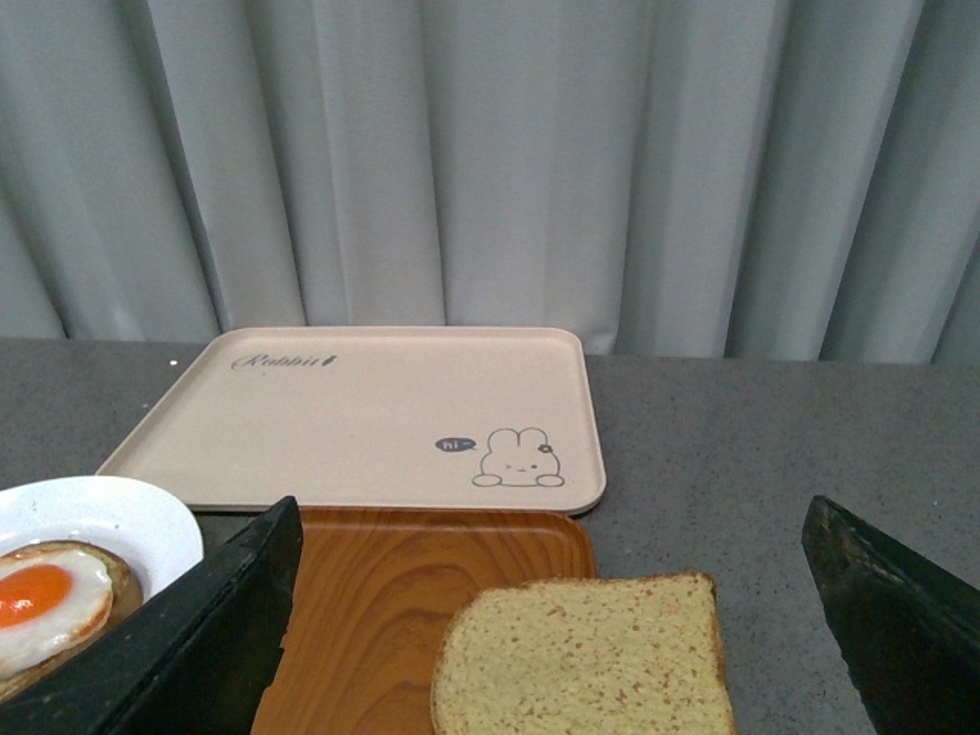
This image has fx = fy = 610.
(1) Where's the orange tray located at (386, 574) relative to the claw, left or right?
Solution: Left.
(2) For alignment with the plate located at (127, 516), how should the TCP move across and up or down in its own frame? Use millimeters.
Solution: 247mm to the left; 210mm down.
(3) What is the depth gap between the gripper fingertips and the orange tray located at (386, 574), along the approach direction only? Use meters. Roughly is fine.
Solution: 0.19m.
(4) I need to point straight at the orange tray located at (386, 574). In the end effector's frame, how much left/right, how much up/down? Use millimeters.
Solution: 74mm to the left; 231mm down.
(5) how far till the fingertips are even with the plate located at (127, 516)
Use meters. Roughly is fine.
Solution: 0.22m.
